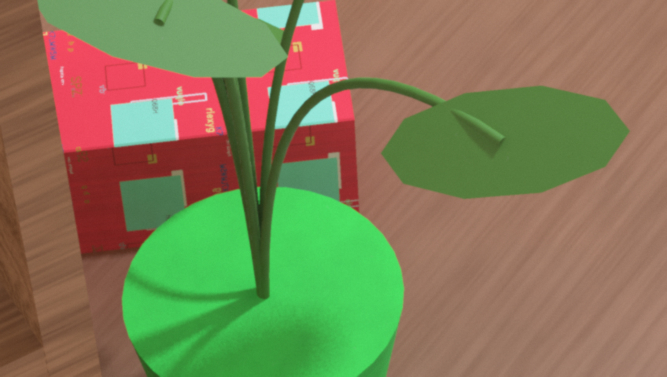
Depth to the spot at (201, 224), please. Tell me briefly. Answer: It's 119.2 cm away.
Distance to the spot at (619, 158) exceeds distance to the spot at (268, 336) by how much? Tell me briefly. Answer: About 19.4 cm further away.
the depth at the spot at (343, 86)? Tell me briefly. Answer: It's roughly 100.5 cm from the lens.
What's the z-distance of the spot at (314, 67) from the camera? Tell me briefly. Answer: The spot at (314, 67) sits about 129.1 cm away.
